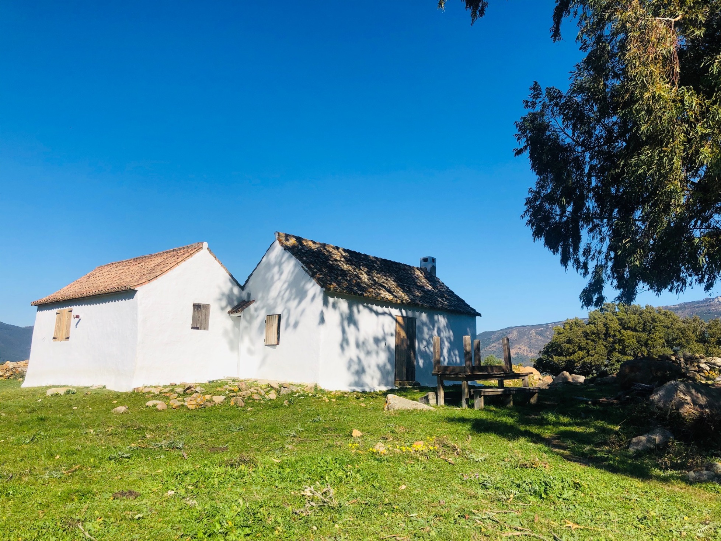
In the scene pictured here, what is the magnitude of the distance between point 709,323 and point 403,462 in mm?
34592

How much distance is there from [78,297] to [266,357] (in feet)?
27.5

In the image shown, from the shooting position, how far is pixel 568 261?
17.4 metres

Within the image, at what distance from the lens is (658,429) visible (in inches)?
343

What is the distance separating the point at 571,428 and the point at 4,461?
1059 centimetres

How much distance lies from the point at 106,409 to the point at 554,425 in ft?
37.9

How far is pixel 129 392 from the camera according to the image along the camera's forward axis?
52.0ft

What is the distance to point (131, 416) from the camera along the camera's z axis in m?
11.4

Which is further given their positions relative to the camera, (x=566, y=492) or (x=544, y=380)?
(x=544, y=380)

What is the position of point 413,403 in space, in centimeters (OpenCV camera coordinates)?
(145, 366, 1282)

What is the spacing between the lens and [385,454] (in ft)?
24.9

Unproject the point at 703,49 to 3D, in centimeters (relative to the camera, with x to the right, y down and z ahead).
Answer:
(875, -564, 1188)

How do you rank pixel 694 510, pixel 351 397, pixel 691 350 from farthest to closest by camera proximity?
pixel 691 350, pixel 351 397, pixel 694 510

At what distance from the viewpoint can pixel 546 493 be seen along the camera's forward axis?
583cm

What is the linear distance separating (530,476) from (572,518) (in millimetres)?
1277

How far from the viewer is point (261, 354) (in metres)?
19.7

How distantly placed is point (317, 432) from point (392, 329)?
10.6 metres

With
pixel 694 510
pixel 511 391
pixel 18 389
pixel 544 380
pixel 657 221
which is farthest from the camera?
pixel 544 380

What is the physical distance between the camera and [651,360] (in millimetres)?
14969

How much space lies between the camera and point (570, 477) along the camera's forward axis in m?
6.45

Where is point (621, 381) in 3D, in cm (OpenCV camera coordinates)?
(841, 357, 1498)

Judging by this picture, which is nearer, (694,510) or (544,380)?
(694,510)

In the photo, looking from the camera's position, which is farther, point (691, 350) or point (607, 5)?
point (691, 350)
